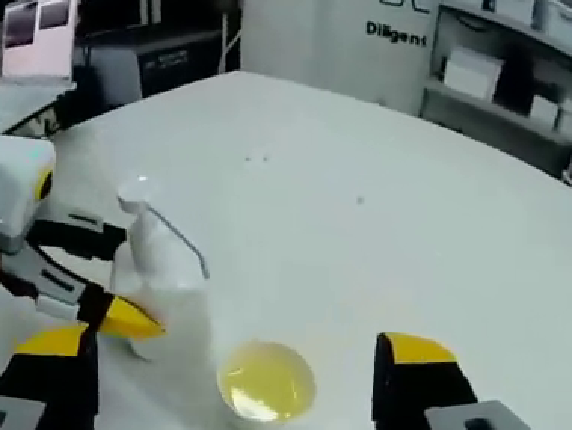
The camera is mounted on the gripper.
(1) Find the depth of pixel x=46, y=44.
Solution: 520mm
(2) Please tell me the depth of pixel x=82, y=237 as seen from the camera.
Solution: 240mm
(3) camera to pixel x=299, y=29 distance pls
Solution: 2417mm
